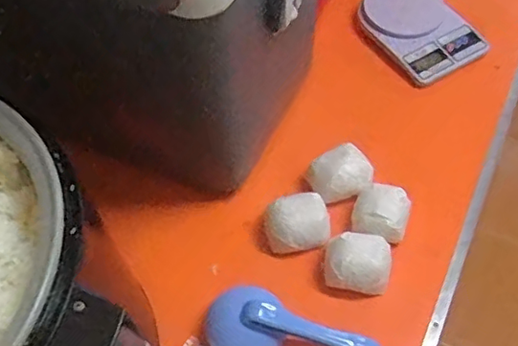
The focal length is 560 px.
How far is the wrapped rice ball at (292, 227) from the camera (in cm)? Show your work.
Endpoints: (262, 224), (330, 224)
Real size ≈ 8.9 cm
Apparent size = 330 − 262 = 68 px
Depth = focal length × real size ÷ apparent size = 560 × 8.9 ÷ 68 = 73.3 cm
